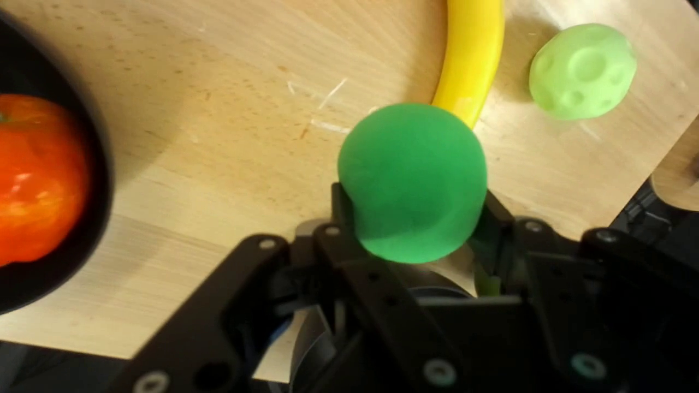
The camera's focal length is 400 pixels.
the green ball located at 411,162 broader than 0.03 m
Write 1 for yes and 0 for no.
1

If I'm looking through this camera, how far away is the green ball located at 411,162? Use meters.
0.141 m.

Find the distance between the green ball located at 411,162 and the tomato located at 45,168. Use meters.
0.175 m.

